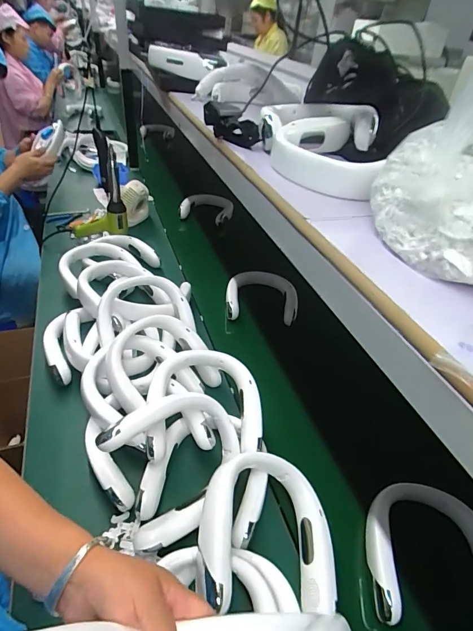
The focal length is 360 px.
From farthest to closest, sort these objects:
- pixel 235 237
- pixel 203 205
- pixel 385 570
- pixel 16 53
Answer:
pixel 16 53 > pixel 203 205 > pixel 235 237 > pixel 385 570

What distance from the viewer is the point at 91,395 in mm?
627

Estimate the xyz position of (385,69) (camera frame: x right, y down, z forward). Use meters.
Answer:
(0.255, -0.423, 0.610)

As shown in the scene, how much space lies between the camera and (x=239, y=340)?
3.245 feet

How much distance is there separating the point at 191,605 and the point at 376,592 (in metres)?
0.329

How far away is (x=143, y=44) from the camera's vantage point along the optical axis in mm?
1156

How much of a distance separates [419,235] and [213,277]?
105.8 cm

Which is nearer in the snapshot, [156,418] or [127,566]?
[127,566]

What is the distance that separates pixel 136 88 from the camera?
2.040m

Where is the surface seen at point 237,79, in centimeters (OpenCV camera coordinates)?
(0.2, -55.8, 84.2)

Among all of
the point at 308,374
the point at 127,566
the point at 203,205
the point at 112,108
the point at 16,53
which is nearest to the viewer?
the point at 127,566

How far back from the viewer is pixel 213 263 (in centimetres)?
135.5

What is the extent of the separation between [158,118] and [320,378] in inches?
72.48

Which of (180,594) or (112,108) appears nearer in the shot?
(180,594)

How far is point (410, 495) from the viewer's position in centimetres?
61.8

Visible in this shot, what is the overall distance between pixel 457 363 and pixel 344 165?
29.1 centimetres

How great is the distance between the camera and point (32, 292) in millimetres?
1329

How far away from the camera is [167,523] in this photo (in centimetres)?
51.8

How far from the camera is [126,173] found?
1.482m

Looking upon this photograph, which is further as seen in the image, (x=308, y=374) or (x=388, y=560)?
(x=308, y=374)

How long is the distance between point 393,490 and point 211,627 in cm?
42.8

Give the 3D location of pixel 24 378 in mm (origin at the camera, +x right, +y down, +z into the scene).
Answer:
(-696, 208, 1167)

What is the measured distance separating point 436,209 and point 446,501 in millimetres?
534
